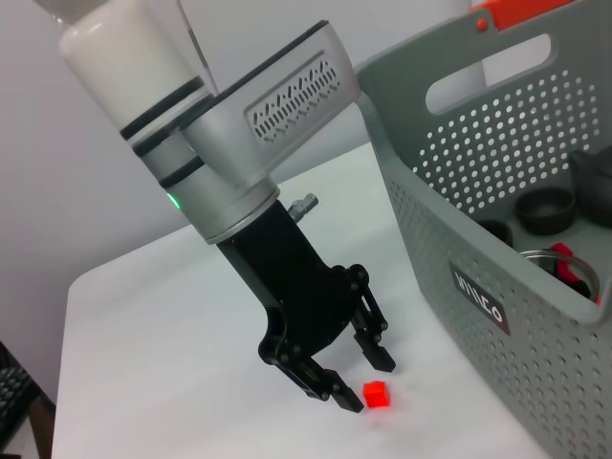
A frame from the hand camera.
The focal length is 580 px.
[request] How much greater is the camera distance to the point at (340, 238) than to the point at (462, 240)? Use centimeters. Format: JSON
[reply] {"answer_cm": 33}
[request] distance camera the point at (126, 192)
Use centimeters. Format: JSON
[reply] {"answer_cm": 73}
[request] Compare the depth of the point at (154, 318) and the point at (281, 399). Which is farther? Format: JSON
[reply] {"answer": "point at (154, 318)"}
[request] For this image, determine the depth of the point at (583, 104). Use centimeters. Format: JSON
[reply] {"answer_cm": 48}
